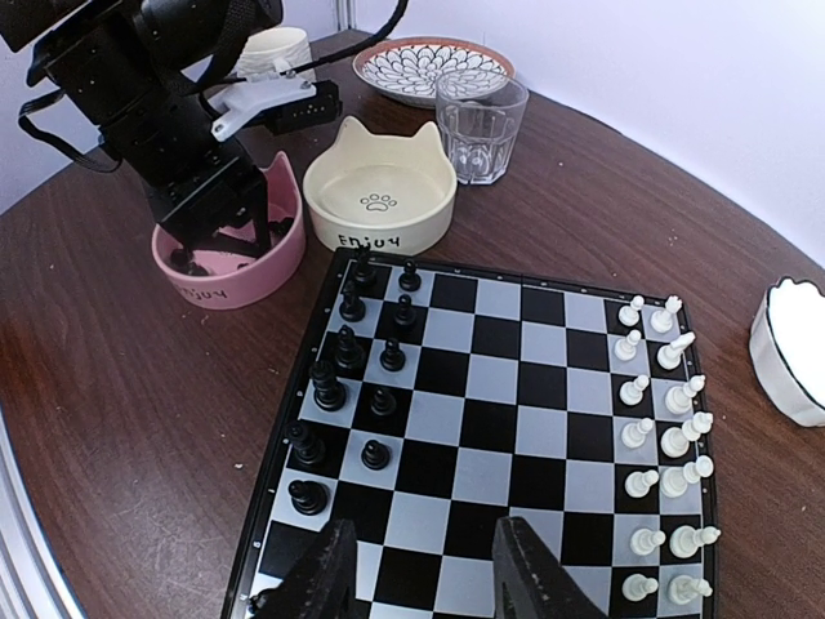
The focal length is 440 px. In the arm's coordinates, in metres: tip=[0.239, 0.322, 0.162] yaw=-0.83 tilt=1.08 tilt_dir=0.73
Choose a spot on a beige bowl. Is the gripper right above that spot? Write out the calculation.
Beige bowl: at (379, 190)
Going straight down, the gripper lands at: (421, 572)
Error right in the image ≈ -0.033 m
Error up in the image ≈ 0.303 m
Image right, in the arm's axes = (cos(yaw), sin(yaw)) = (cos(-0.83), sin(-0.83)) = (0.675, -0.738)
Image up, in the arm's axes = (-sin(yaw), cos(yaw)) = (0.738, 0.675)
Move = error right * image right + error up * image up = -0.033 * (0.675, -0.738) + 0.303 * (0.738, 0.675) = (0.201, 0.229) m
Target = tip + move = (0.239, 0.322) + (0.201, 0.229) = (0.440, 0.551) m
Length of the move = sqrt(0.201^2 + 0.229^2) = 0.305 m
Lined up (within 0.02 m)? 0.305 >= 0.02, so no
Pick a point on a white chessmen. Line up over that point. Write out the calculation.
White chessmen: at (677, 477)
Going straight down, the gripper lands at: (421, 572)
Error right in the image ≈ 0.154 m
Error up in the image ≈ 0.038 m
Image right, in the arm's axes = (cos(yaw), sin(yaw)) = (cos(-0.83), sin(-0.83)) = (0.675, -0.738)
Image up, in the arm's axes = (-sin(yaw), cos(yaw)) = (0.738, 0.675)
Move = error right * image right + error up * image up = 0.154 * (0.675, -0.738) + 0.038 * (0.738, 0.675) = (0.132, -0.088) m
Target = tip + move = (0.239, 0.322) + (0.132, -0.088) = (0.371, 0.234) m
Length of the move = sqrt(0.132^2 + (-0.088)^2) = 0.159 m
Lined up before the move (within 0.02 m)? 0.159 >= 0.02, so no
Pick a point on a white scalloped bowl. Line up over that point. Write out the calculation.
White scalloped bowl: at (789, 323)
Going straight down, the gripper lands at: (421, 572)
Error right in the image ≈ 0.336 m
Error up in the image ≈ 0.154 m
Image right, in the arm's axes = (cos(yaw), sin(yaw)) = (cos(-0.83), sin(-0.83)) = (0.675, -0.738)
Image up, in the arm's axes = (-sin(yaw), cos(yaw)) = (0.738, 0.675)
Move = error right * image right + error up * image up = 0.336 * (0.675, -0.738) + 0.154 * (0.738, 0.675) = (0.340, -0.144) m
Target = tip + move = (0.239, 0.322) + (0.340, -0.144) = (0.579, 0.178) m
Length of the move = sqrt(0.340^2 + (-0.144)^2) = 0.369 m
Lined up before the move (within 0.02 m)? 0.369 >= 0.02, so no
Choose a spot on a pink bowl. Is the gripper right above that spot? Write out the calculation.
Pink bowl: at (233, 289)
Going straight down, the gripper lands at: (421, 572)
Error right in the image ≈ -0.134 m
Error up in the image ≈ 0.181 m
Image right, in the arm's axes = (cos(yaw), sin(yaw)) = (cos(-0.83), sin(-0.83)) = (0.675, -0.738)
Image up, in the arm's axes = (-sin(yaw), cos(yaw)) = (0.738, 0.675)
Move = error right * image right + error up * image up = -0.134 * (0.675, -0.738) + 0.181 * (0.738, 0.675) = (0.043, 0.221) m
Target = tip + move = (0.239, 0.322) + (0.043, 0.221) = (0.282, 0.543) m
Length of the move = sqrt(0.043^2 + 0.221^2) = 0.225 m
Lined up (within 0.02 m)? 0.225 >= 0.02, so no
